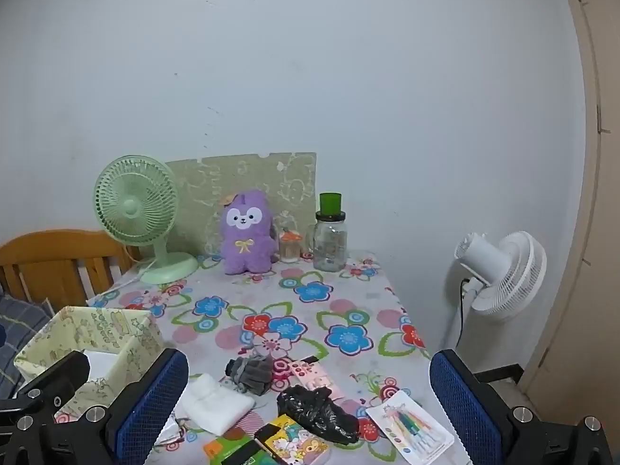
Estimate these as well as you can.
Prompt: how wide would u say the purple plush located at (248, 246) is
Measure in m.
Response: 0.125m

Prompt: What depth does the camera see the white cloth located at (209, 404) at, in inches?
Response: 12.5in

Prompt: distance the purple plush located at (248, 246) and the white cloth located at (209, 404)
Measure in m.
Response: 0.433m

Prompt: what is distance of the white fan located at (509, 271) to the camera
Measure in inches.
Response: 25.9in

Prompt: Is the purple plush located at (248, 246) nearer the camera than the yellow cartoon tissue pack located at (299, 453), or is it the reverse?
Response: the yellow cartoon tissue pack

